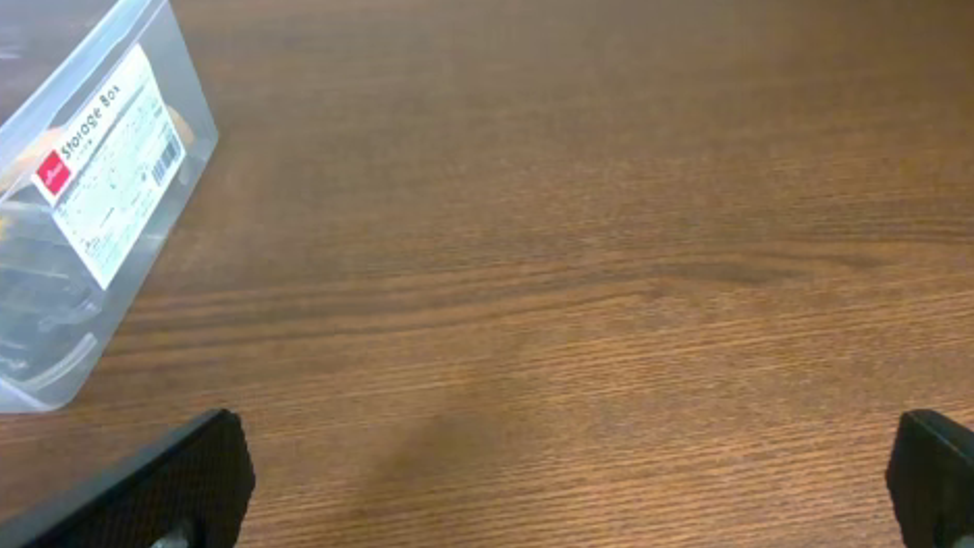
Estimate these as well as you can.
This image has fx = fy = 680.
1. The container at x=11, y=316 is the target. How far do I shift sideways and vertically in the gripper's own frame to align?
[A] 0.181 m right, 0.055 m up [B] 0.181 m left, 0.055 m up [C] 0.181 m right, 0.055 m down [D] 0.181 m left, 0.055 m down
[D]
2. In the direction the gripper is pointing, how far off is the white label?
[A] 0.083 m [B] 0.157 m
[B]
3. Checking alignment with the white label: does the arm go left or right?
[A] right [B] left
[B]
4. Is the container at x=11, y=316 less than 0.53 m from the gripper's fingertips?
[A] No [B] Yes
[B]
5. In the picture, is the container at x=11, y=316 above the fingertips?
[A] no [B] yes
[B]
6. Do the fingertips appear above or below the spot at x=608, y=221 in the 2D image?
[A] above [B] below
[B]
